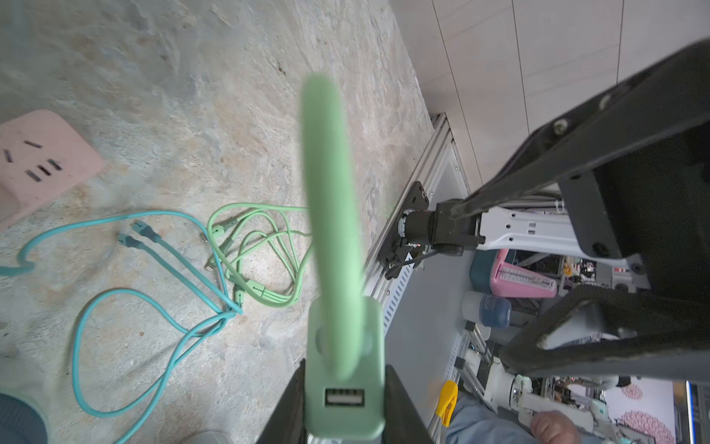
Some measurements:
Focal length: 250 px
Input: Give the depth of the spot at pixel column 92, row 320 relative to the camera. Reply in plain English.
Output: The spot at pixel column 92, row 320 lies at roughly 20.3 cm from the camera.
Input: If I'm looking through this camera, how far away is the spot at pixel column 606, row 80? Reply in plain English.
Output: The depth of the spot at pixel column 606, row 80 is 46.3 cm.
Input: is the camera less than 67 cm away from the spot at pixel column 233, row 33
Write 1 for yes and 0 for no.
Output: 1
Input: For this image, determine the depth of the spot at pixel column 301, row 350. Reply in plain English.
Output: The distance between the lens and the spot at pixel column 301, row 350 is 35.3 cm.
